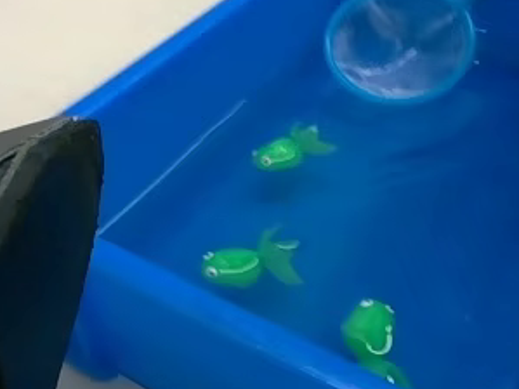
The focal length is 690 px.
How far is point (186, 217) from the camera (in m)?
0.283
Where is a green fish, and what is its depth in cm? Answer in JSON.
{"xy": [236, 266], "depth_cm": 25.6}
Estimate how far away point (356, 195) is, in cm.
29.5
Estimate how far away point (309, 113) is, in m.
0.337
